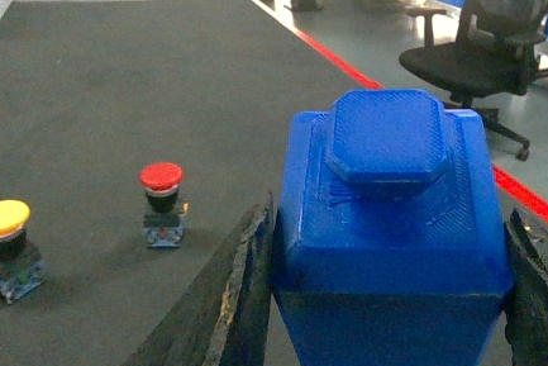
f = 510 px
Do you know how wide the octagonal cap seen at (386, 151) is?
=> approximately 1.9 cm
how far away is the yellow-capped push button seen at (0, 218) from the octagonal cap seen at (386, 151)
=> approximately 42.5 cm
